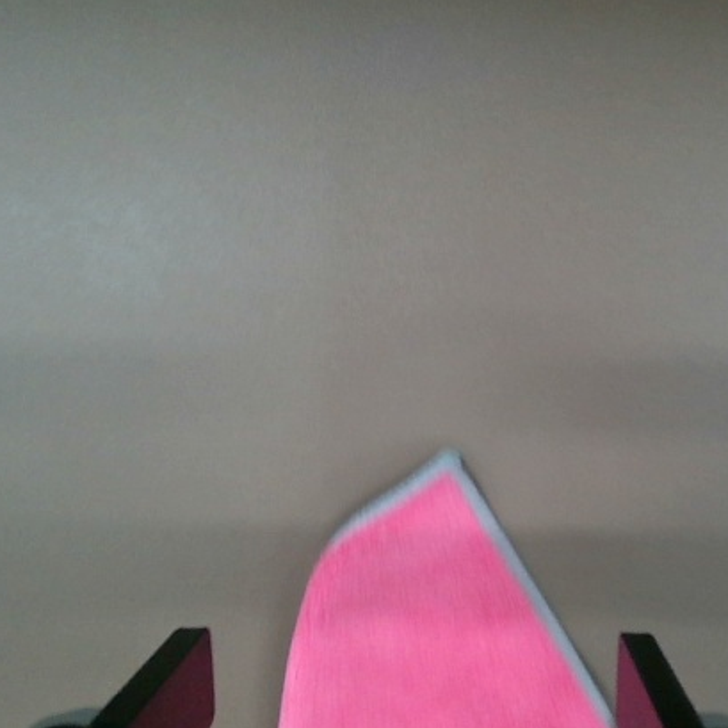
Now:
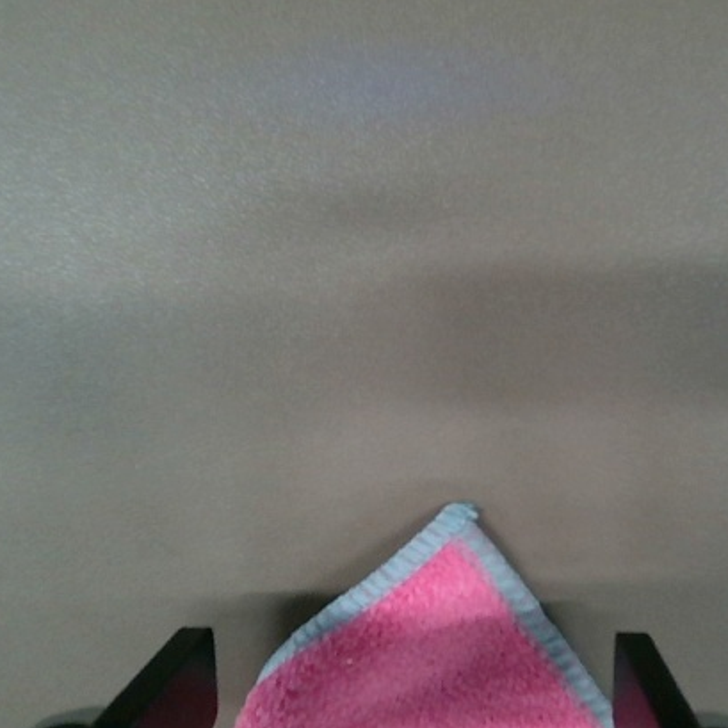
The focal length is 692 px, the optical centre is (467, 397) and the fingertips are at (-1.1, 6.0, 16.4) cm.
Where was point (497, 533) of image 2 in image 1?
[477, 477]
